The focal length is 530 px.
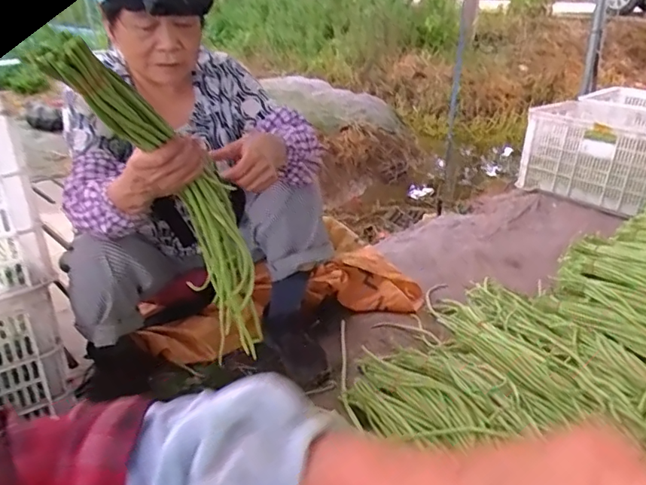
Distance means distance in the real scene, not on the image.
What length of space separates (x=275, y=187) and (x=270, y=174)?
5.24 inches

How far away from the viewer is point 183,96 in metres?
1.097

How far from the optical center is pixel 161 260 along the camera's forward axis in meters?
1.065

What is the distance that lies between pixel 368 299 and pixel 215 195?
68.7 cm

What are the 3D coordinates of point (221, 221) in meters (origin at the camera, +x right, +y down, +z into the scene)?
(-0.158, -0.032, 0.828)

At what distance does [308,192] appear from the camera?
3.630 ft

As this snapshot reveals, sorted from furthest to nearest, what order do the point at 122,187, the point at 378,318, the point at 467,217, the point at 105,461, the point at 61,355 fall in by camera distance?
the point at 467,217, the point at 378,318, the point at 61,355, the point at 122,187, the point at 105,461

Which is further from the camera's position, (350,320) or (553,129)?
(553,129)

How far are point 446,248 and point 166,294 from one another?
99.8 centimetres

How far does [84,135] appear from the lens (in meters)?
0.918

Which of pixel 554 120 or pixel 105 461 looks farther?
pixel 554 120

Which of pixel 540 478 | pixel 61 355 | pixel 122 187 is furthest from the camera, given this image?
pixel 61 355

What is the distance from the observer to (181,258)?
1089mm

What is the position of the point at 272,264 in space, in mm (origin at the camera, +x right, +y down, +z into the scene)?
(-110, 49, 1172)

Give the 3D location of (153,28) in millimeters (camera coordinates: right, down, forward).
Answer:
(-275, -346, 861)

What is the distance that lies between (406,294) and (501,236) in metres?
0.565

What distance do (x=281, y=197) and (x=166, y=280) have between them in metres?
0.309

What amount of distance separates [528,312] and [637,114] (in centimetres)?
144.4

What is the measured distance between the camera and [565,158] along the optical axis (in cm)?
201.3

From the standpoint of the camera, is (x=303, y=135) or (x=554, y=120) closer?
(x=303, y=135)

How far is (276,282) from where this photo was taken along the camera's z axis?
1170 mm

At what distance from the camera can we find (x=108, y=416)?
275 millimetres

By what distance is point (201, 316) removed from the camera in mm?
1209
